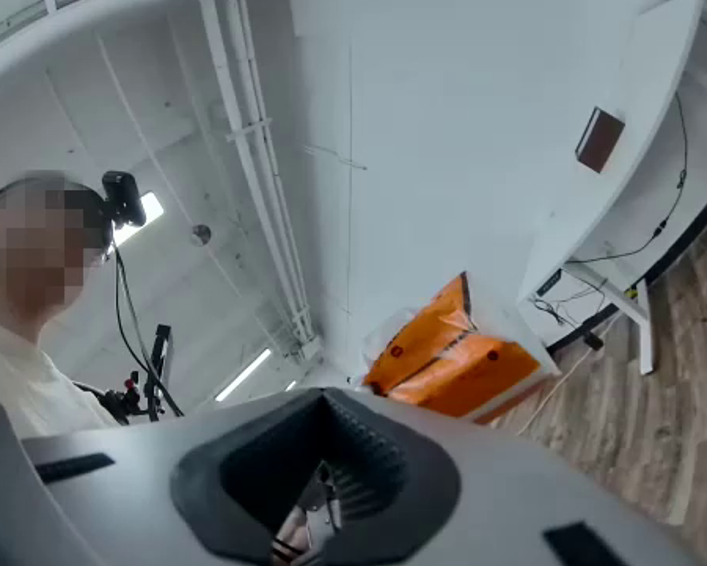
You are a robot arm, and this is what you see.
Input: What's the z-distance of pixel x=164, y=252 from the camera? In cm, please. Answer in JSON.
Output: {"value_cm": 230}
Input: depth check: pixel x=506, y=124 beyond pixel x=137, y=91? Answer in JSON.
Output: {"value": false}
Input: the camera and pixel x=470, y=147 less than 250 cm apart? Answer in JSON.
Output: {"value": true}
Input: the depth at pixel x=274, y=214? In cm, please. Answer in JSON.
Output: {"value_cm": 228}
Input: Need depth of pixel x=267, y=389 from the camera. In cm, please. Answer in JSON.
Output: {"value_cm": 574}
